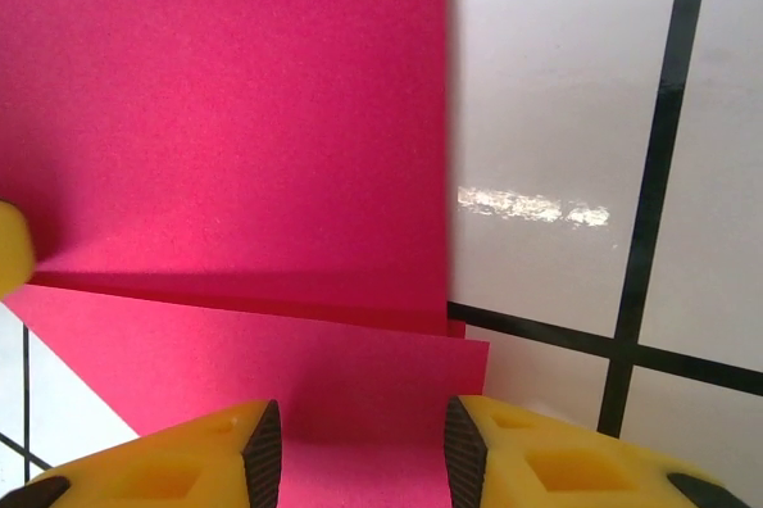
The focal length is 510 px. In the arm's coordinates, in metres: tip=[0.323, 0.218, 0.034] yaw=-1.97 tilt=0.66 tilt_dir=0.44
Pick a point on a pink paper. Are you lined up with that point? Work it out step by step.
Pink paper: pixel (203, 104)
Going straight down, the gripper lands at: (405, 393)
Error right in the image ≈ -0.045 m
Error up in the image ≈ 0.066 m
Image right, in the arm's axes = (cos(yaw), sin(yaw)) = (cos(-1.97), sin(-1.97)) = (-0.389, -0.921)
Image up, in the arm's axes = (-sin(yaw), cos(yaw)) = (0.921, -0.389)
Move = error right × image right + error up × image up = -0.045 × (-0.389, -0.921) + 0.066 × (0.921, -0.389) = (0.078, 0.016) m
New position = tip + move = (0.323, 0.218) + (0.078, 0.016) = (0.401, 0.234) m
Length of the move = √(0.078² + 0.016²) = 0.080 m
Lined up (within 0.02 m)? 0.080 ≥ 0.02, so no
